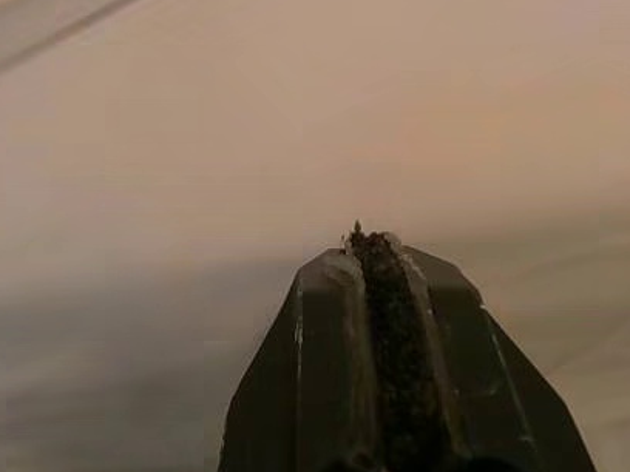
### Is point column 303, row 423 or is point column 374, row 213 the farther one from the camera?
point column 374, row 213

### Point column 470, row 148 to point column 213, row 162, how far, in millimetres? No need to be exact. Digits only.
50

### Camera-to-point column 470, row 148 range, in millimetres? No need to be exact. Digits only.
121

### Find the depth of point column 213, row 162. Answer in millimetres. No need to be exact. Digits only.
125

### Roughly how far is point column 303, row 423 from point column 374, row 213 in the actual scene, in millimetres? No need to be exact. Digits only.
62

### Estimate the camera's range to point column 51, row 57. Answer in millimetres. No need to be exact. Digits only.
135

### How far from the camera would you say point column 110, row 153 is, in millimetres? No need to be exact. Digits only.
128

